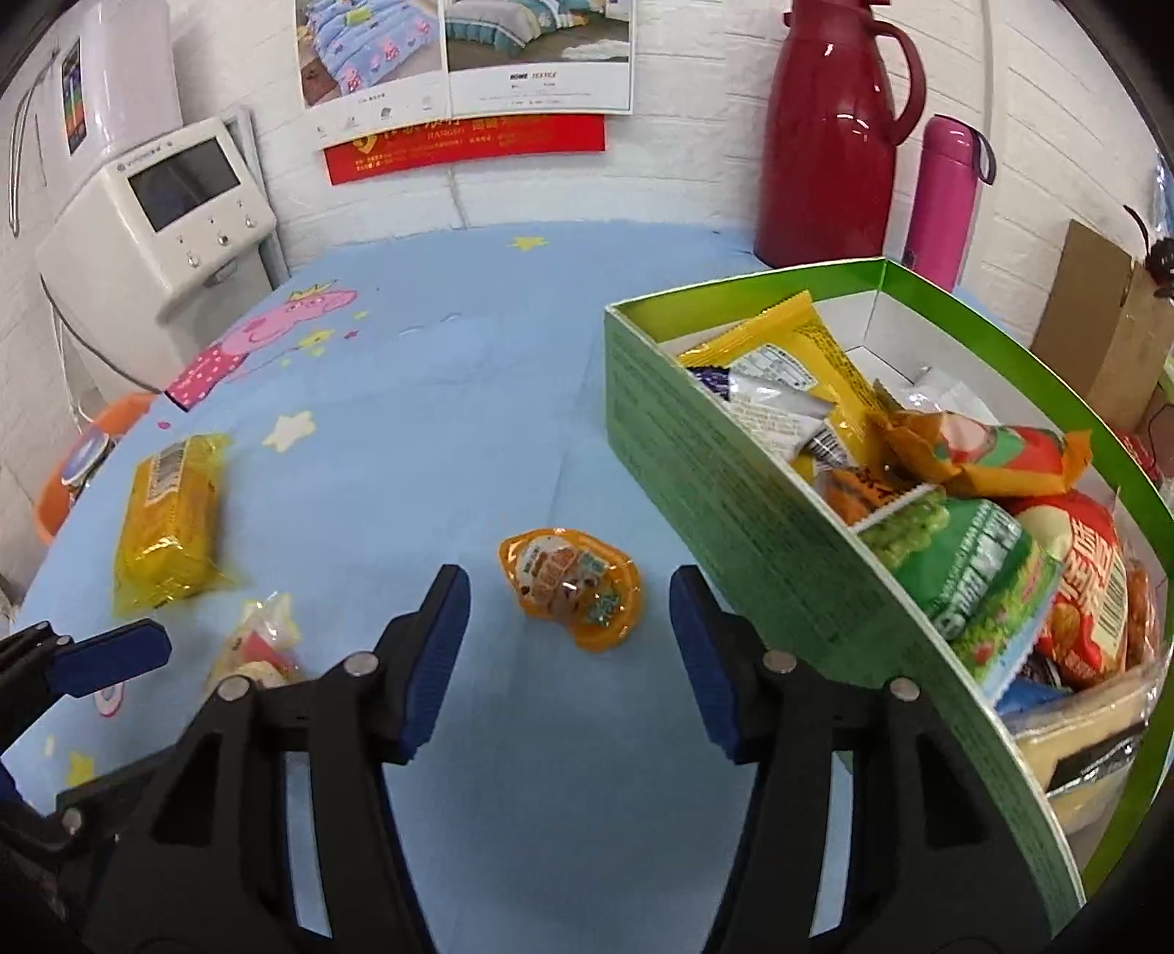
How long does the small orange jelly cup measure from end to end? Approx. 5.1 cm.
Who is nearer to the camera, the dark red thermos jug or the small orange jelly cup? The small orange jelly cup.
how far away is the yellow pouch from the camera in this shot Approx. 16.9 cm.
Let me know the depth of the green cardboard box. Approx. 11.5 cm.
